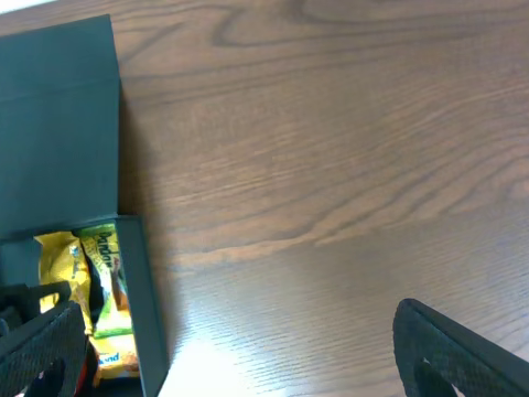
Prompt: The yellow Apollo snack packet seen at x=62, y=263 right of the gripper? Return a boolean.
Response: false

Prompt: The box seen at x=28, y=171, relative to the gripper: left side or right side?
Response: Left, I think.

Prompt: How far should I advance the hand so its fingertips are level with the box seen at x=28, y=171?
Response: Still 26.8 cm.

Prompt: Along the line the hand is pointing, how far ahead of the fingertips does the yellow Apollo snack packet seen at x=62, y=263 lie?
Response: That'd be 23.4 cm.

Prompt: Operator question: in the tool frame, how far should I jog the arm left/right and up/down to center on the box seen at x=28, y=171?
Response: The sideways and vertical offset from the gripper's axis to the box seen at x=28, y=171 is 21.2 cm to the left and 5.6 cm down.

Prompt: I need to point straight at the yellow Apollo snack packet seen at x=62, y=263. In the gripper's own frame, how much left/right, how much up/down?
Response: Move the gripper 17.9 cm to the left and 14.5 cm down.

